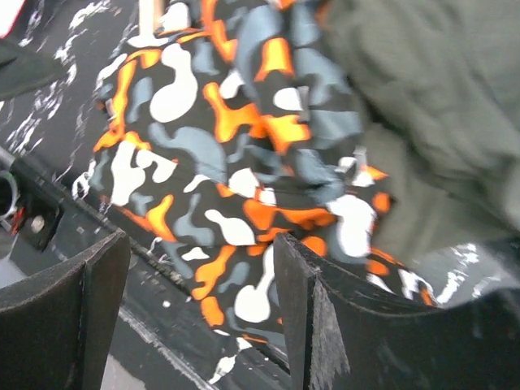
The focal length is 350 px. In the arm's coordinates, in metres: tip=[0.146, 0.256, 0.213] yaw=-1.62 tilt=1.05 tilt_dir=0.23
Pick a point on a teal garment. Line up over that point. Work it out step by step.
Teal garment: pixel (450, 61)
Where the gripper would land: (300, 237)
Gap right in the image ≈ 0.111 m
Gap up in the image ≈ 0.100 m
Image right, in the arm's axes = (cos(yaw), sin(yaw)) = (cos(-1.62), sin(-1.62)) = (-0.049, -0.999)
Image up, in the arm's axes = (-sin(yaw), cos(yaw)) = (0.999, -0.049)
Move = gap right × image right + gap up × image up = 0.111 × (-0.049, -0.999) + 0.100 × (0.999, -0.049) = (0.094, -0.116) m
New position = tip + move = (0.146, 0.256) + (0.094, -0.116) = (0.240, 0.140) m
Distance to move = √(0.094² + (-0.116)²) = 0.149 m
Lined up to begin with (within 0.02 m)? 0.149 ≥ 0.02, so no
